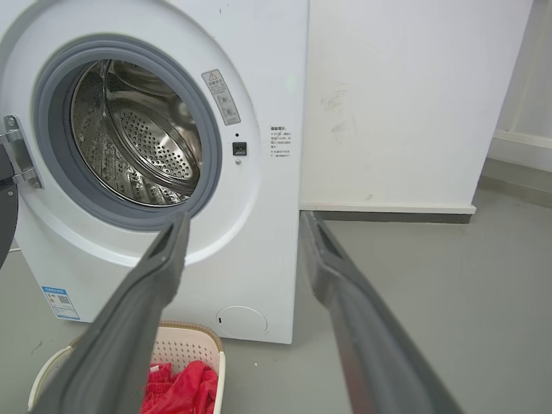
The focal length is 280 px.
(1) what's the real distance the spot at (368, 194) to the spot at (125, 69)
I need it in cm. No need to be exact. Leave out the unit.
Solution: 91
(2) Checking: how far is the spot at (225, 17) from my camera right now in cm? No need to be exact. Leave out the unit.
Solution: 35
(3) how far is it the spot at (480, 273) to the spot at (328, 388)
I need it in cm. No need to be exact. Leave out the unit.
Solution: 62
(4) closer one? the spot at (480, 273) / the spot at (368, 194)
Solution: spot at (480, 273)
(5) At what distance from the camera does the spot at (125, 69) appear in cm? No need to be exact. Leave out the unit.
Solution: 73
(6) Given the spot at (529, 114) and the spot at (328, 388), return the one farther from the camera.
Solution: spot at (529, 114)
